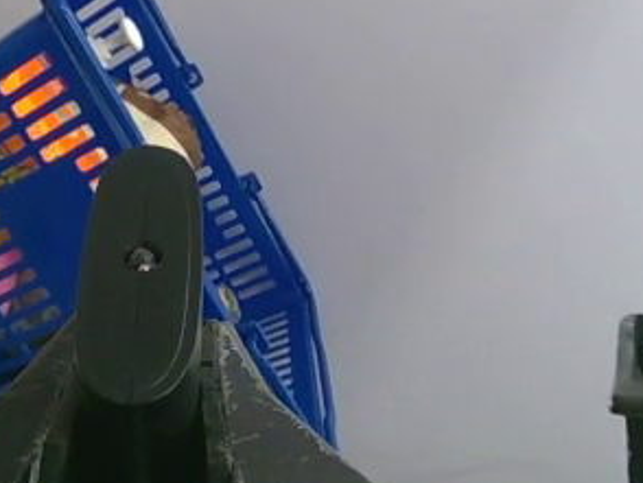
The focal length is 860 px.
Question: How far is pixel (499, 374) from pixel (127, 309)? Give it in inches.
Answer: 30.7in.

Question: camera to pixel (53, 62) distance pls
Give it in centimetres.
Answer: 47.5cm.

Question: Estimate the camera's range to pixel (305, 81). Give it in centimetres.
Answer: 83.4cm.

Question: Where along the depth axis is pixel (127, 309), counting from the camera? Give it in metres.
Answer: 0.095m.

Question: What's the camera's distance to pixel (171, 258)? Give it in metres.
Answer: 0.099m.

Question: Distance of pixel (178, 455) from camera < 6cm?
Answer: No.

